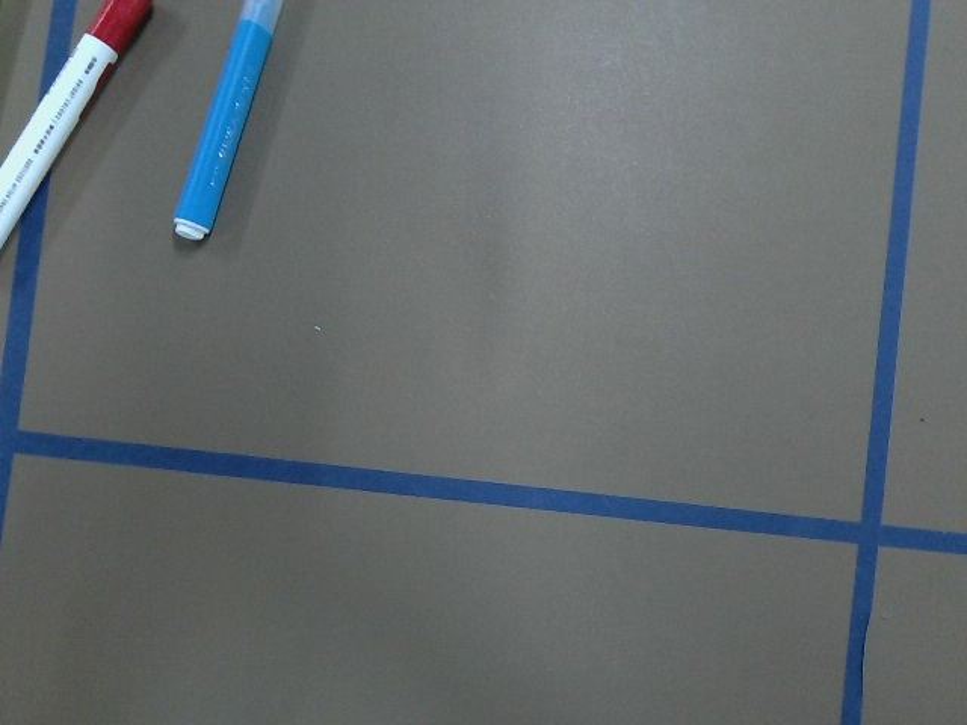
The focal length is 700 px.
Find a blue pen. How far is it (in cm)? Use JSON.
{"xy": [197, 212], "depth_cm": 30.0}
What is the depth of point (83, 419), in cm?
30.4
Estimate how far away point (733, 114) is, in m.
0.334
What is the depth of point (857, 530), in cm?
33.0
